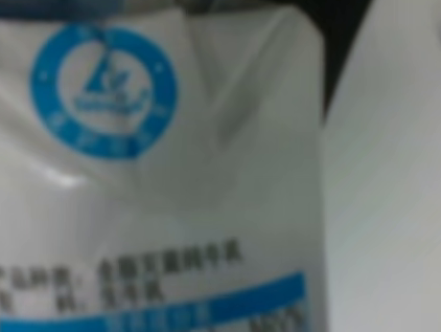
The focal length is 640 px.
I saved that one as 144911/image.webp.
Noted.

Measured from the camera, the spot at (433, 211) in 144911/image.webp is 376mm away.
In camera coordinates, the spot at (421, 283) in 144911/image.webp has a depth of 366mm.
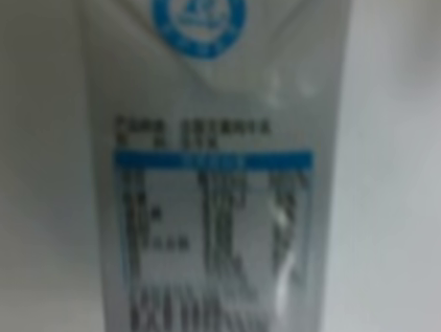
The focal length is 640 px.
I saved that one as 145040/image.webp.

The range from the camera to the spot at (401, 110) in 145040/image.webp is 163mm.
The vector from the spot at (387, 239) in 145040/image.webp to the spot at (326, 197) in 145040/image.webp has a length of 24mm.
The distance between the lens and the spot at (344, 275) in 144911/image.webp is 364mm.
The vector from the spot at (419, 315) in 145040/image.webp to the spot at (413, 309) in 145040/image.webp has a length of 3mm.
